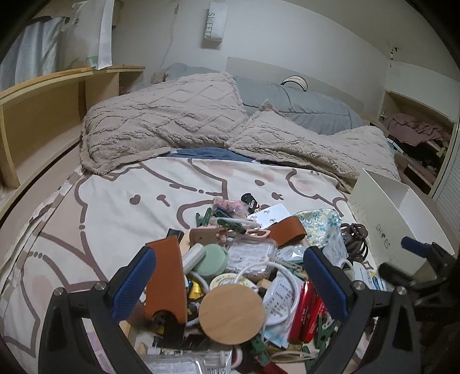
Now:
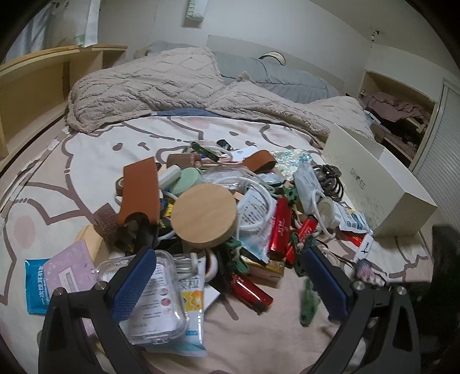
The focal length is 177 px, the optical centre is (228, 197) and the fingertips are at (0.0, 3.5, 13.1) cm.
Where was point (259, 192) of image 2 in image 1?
[287, 278]
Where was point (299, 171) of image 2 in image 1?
[328, 244]
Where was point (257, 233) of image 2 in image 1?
[281, 323]
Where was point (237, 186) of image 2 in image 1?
[265, 273]
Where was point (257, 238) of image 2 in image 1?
[281, 327]
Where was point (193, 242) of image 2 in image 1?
[221, 342]
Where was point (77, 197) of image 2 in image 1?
[95, 265]
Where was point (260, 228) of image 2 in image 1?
[285, 319]
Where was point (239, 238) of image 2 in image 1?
[264, 331]
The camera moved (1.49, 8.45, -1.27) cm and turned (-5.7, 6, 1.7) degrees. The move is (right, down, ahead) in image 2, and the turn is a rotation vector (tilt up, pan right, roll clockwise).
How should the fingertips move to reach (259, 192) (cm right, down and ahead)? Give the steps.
Same point in image 1: (287, 278)
Lens distortion: too large to triangulate
Depth by eye ≈ 22.6 cm
Right of the camera = (x - centre x) × depth / focal length = (259 - 228) × 22.6 / 177 = 4.0 cm
Down from the camera = (y - centre y) × depth / focal length = (192 - 197) × 22.6 / 177 = -0.6 cm
From the fingertips = (right, down, depth) - fingertips = (4.0, -0.6, 22.6) - (0.0, 3.5, 13.1) = (4.0, -4.1, 9.5) cm
Would the fingertips close on that exact spot? no
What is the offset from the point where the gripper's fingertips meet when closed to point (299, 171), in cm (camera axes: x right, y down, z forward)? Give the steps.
Same point in image 1: (328, 244)
Lens distortion: too large to triangulate
Depth by eye ≈ 24.7 cm
Right of the camera ≈ 10.6 cm
Down from the camera ≈ -3.8 cm
From the fingertips = (right, down, depth) - fingertips = (10.6, -3.8, 24.7) - (0.0, 3.5, 13.1) = (10.6, -7.3, 11.6) cm
Would the fingertips close on that exact spot? no
